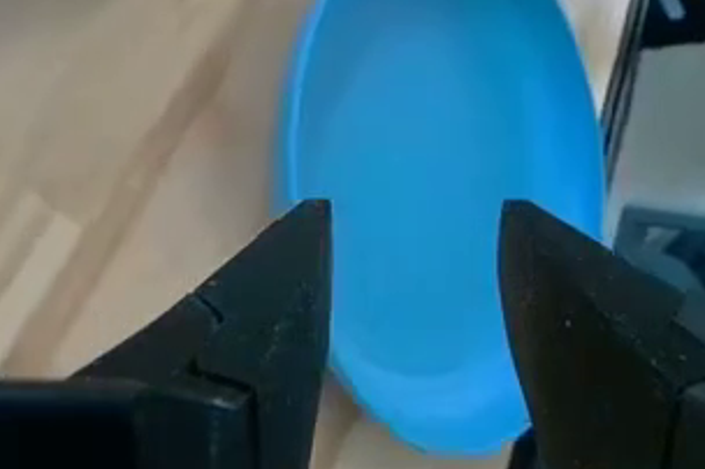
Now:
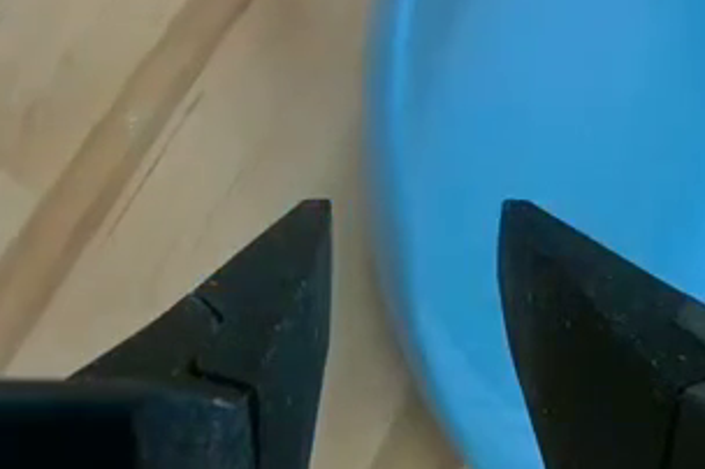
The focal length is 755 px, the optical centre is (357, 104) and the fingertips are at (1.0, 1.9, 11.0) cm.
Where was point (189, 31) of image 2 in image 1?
[165, 128]
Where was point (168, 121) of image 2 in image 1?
[154, 184]
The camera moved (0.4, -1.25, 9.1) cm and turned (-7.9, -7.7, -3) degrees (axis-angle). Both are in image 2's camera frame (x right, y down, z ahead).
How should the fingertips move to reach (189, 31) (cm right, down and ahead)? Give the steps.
In image 1: (165, 128)
Lens distortion: small
Corrected for the turn = (165, 128) rotated by (7.9, 7.7, 3) degrees = (271, 17)
Disparity in x = 271 - 189 = 82 px
Pixels from centre = 271 - 357 = -86 px
Depth = (focal length * move right - pixels from centre * move ahead) / disparity = (755 * 0.4 - (-86) * 9.1) / 82 = (302 - (-782.6)) / 82 = 1084.6 / 82 = 13.2 cm
Right of the camera = (x - centre x) * depth / focal length = (189 - 357) * 13.2 / 755 = -2.9 cm
Down from the camera = (y - centre y) * depth / focal length = (31 - 104) * 13.2 / 755 = -1.3 cm
From the fingertips = (right, down, depth) - fingertips = (-2.9, -1.3, 13.2) - (1.0, 1.9, 11.0) = (-3.9, -3.2, 2.2) cm
If I closed now, would that point be between the fingertips? no
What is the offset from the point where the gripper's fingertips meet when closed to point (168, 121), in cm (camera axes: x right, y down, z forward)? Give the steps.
In image 1: (154, 184)
Lens distortion: small
Corrected for the turn = (154, 184) rotated by (7.9, 7.7, 3) degrees = (259, 71)
Disparity in x = 259 - 168 = 91 px
Pixels from centre = 259 - 357 = -98 px
Depth = (focal length * move right - pixels from centre * move ahead) / disparity = (755 * 0.4 - (-98) * 9.1) / 91 = (302 - (-891.8)) / 91 = 1193.8 / 91 = 13.1 cm
Right of the camera = (x - centre x) * depth / focal length = (168 - 357) * 13.1 / 755 = -3.3 cm
Down from the camera = (y - centre y) * depth / focal length = (121 - 104) * 13.1 / 755 = 0.3 cm
From the fingertips = (right, down, depth) - fingertips = (-3.3, 0.3, 13.1) - (1.0, 1.9, 11.0) = (-4.3, -1.6, 2.1) cm
If I closed now, would that point be between the fingertips? no
